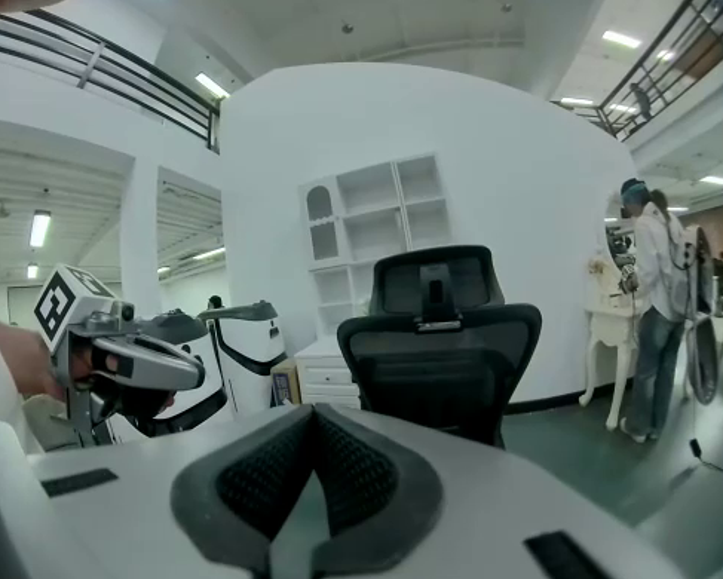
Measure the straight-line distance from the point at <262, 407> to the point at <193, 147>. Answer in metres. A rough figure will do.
2.47 metres.

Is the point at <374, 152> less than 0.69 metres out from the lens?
No.

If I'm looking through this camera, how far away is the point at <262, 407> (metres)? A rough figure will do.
1.25 metres.

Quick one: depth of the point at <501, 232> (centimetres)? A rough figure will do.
140 centimetres.

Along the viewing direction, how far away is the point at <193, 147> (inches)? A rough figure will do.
64 inches.

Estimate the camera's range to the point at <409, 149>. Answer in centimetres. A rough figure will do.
146 centimetres.

